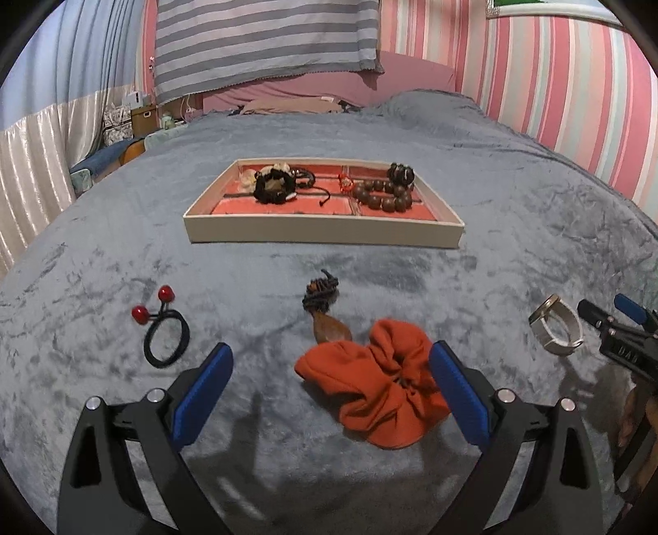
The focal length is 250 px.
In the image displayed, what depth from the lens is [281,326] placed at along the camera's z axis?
0.190 m

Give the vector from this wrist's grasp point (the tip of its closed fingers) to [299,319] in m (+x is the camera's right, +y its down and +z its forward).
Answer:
(-0.024, 0.004, 0.065)

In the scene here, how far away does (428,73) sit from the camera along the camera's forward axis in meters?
1.447

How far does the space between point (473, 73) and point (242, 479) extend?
2.286 meters

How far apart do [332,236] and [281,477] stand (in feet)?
0.749

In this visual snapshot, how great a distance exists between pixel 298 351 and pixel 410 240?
181mm

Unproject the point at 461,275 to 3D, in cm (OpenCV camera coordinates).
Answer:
(14.6, 0.7, 25.5)

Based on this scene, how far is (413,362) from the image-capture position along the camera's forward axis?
0.141m

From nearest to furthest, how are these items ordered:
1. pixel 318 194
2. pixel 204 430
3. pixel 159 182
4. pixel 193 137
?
1. pixel 204 430
2. pixel 318 194
3. pixel 159 182
4. pixel 193 137

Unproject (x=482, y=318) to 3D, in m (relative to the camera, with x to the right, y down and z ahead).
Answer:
(0.147, 0.047, 0.210)

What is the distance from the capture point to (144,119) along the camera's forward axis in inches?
55.09

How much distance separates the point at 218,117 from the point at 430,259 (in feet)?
4.986

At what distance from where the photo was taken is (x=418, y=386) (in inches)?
5.16

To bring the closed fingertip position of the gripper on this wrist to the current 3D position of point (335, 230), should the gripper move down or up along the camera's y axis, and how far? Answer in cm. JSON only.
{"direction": "up", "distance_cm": 7.7}

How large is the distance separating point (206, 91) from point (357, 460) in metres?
2.159

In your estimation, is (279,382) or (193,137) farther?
(193,137)

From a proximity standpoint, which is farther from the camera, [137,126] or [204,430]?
[137,126]

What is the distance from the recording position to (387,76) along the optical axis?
1.463 m

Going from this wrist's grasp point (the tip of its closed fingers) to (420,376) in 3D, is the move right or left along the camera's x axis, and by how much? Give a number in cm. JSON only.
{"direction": "right", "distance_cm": 5.4}

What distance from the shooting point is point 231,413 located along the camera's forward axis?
13.4 cm

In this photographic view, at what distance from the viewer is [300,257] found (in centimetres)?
25.7

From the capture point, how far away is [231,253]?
25.6 centimetres

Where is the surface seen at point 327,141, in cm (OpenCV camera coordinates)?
(-0.7, -38.3, 69.0)

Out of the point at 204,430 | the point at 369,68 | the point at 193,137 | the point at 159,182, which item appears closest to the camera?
the point at 204,430

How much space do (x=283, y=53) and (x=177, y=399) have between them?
201.2 centimetres

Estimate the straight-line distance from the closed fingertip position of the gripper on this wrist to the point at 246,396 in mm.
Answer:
74

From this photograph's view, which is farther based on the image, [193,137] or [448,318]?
[193,137]
